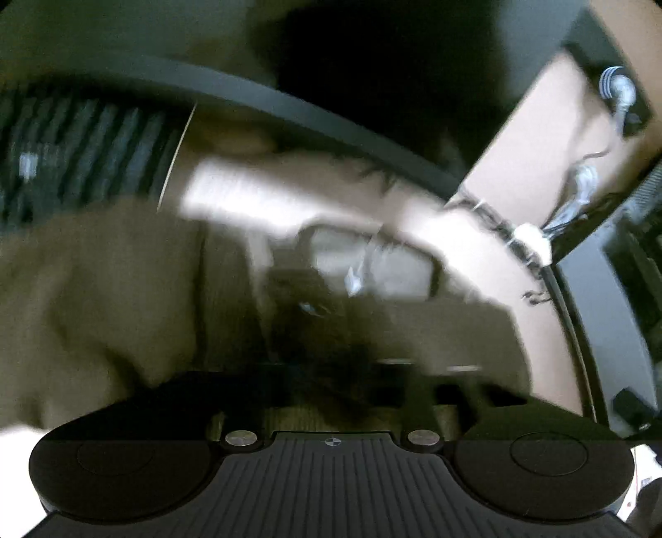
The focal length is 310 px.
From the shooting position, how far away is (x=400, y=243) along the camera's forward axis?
0.27m

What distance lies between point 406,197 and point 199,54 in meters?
0.29

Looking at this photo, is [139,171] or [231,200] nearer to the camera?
[139,171]

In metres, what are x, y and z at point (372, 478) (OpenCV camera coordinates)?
(0.008, 0.038, 0.049)

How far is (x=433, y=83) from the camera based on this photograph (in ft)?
0.46

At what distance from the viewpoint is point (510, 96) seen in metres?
0.14

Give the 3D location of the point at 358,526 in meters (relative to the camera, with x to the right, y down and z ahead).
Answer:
(0.004, 0.040, 0.038)

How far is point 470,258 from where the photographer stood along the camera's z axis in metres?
0.35

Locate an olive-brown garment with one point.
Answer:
(104, 290)

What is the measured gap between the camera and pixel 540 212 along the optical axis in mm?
451

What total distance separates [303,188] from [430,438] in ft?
0.81

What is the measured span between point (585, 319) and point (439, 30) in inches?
17.71

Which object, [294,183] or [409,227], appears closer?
[294,183]

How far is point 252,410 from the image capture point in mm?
71

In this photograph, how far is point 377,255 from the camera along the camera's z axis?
0.821 feet

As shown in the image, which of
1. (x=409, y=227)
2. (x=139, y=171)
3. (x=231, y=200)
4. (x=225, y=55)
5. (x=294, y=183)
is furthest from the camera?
(x=409, y=227)

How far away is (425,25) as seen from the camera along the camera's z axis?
0.12 meters

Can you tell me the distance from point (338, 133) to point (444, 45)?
0.08 m
